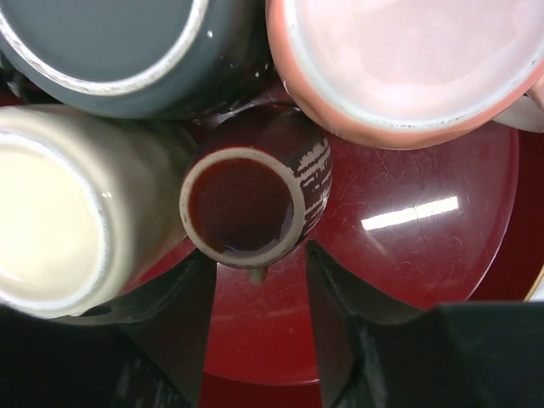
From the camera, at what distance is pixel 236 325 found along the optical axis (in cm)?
22.4

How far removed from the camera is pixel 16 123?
0.358ft

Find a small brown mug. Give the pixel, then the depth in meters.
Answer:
(246,204), 0.112 meters

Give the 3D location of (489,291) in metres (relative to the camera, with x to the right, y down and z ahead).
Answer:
(0.124, 0.049, 0.190)

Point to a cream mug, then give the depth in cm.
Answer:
(50, 221), 12.0 cm

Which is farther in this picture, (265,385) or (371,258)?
(265,385)

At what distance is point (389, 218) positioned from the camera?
7.56 inches

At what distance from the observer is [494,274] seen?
0.19 m

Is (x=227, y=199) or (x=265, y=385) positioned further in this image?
(x=265, y=385)

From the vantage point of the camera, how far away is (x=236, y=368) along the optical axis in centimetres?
23.4

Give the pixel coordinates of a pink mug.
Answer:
(407, 59)

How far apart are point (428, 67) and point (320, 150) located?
5.1 cm

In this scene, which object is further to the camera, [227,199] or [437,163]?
[437,163]

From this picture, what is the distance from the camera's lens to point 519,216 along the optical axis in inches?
7.02

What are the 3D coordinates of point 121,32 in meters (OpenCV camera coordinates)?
(-0.044, -0.050, 0.095)

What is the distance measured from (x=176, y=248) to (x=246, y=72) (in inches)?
4.94

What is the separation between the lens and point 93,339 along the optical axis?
0.05 meters

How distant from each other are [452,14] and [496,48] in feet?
0.05

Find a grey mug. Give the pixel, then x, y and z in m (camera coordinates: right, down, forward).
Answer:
[110, 42], at (-0.048, -0.047, 0.096)

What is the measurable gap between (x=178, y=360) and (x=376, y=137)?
0.275ft

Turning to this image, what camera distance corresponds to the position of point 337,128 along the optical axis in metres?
0.10
